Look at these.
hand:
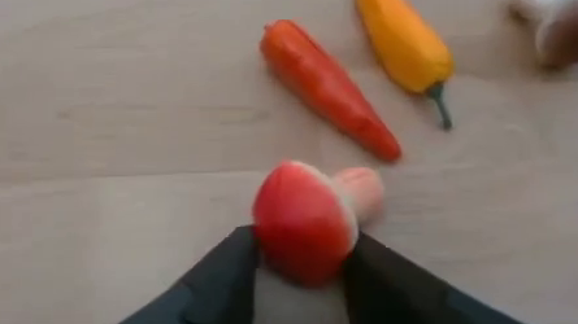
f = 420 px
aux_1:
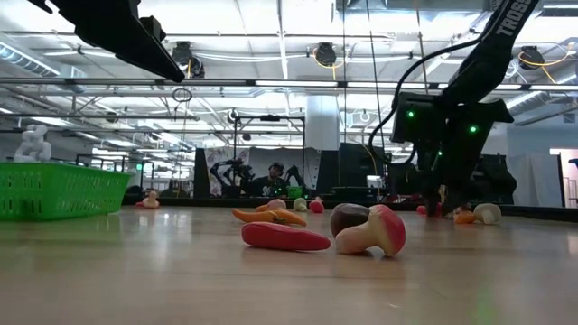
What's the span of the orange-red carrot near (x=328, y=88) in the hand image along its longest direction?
5.5 cm
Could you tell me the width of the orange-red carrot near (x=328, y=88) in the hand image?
1.5 cm
